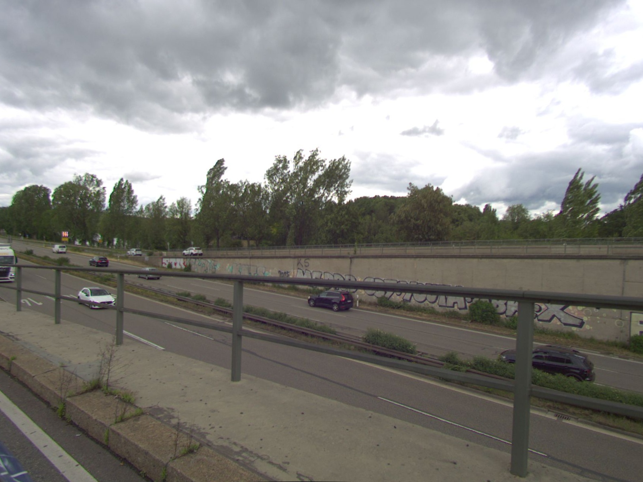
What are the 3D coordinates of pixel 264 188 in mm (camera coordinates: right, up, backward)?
(-9719, 8557, -66978)

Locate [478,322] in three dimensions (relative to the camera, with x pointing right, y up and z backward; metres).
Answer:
(12.44, -6.29, -32.43)

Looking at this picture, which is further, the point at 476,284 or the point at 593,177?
the point at 593,177

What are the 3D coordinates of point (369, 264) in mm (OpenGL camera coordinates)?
(4664, -2184, -39712)

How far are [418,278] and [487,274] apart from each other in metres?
5.96

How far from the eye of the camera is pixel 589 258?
2845 cm

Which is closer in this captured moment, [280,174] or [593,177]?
[593,177]

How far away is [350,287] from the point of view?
1617 inches

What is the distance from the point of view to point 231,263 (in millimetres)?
54238

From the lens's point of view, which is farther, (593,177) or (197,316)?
(593,177)

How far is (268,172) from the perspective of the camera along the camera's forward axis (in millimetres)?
67576

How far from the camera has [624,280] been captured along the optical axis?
2727 centimetres

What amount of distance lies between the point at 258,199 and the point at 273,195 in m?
3.28

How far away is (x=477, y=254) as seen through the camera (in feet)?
130

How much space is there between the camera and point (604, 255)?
91.4ft

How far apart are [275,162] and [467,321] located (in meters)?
43.5

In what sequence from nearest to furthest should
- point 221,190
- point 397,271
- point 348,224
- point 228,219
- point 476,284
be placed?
point 476,284 → point 397,271 → point 348,224 → point 228,219 → point 221,190

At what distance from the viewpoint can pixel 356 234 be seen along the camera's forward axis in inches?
2165

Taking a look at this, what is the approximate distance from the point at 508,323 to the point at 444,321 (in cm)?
460

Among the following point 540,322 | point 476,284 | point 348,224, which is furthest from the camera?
point 348,224

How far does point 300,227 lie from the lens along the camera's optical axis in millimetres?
67542

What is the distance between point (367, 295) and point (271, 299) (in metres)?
9.88

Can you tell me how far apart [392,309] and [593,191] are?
2454cm
